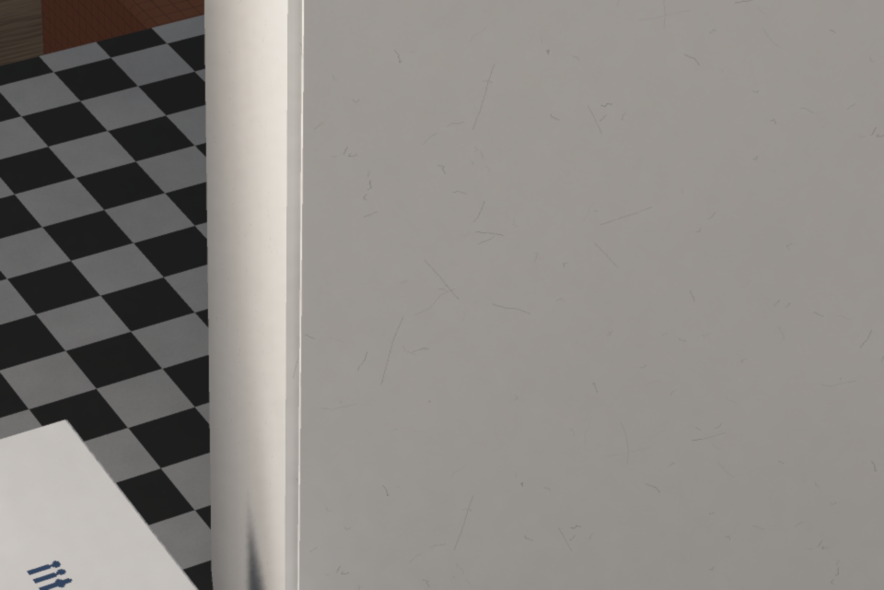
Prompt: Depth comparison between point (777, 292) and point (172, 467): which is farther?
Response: Point (172, 467)

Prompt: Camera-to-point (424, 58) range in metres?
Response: About 0.55 m

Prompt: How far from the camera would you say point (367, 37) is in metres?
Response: About 0.55 m

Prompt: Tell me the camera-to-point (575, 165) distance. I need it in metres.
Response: About 0.57 m

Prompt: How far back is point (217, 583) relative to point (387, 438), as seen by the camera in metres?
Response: About 0.34 m

